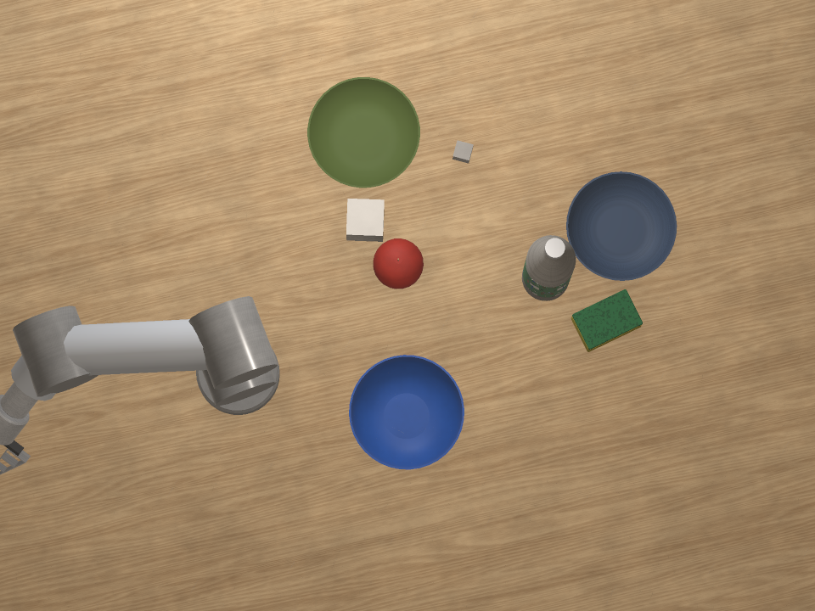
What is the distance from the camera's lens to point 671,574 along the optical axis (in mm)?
5199

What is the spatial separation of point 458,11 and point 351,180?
331 mm

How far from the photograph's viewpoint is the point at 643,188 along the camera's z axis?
17.269 ft

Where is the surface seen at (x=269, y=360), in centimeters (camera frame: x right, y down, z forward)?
(-20.3, 8.0, 485.2)

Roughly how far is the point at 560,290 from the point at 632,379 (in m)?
0.192

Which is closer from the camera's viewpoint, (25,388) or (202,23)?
(25,388)

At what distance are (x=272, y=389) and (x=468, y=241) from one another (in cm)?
39.6

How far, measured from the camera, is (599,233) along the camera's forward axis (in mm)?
5271

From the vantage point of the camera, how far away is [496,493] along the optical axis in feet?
17.111

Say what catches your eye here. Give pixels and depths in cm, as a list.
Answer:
- bowl (621, 226): 527.3 cm

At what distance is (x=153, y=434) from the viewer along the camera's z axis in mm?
5226

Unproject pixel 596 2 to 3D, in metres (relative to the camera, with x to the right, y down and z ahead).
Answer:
(0.305, -0.488, 5.328)

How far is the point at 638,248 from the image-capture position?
17.282 ft

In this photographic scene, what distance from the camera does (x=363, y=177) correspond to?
5.268m

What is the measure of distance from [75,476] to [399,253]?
0.622 meters

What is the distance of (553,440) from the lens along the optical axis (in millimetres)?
5228
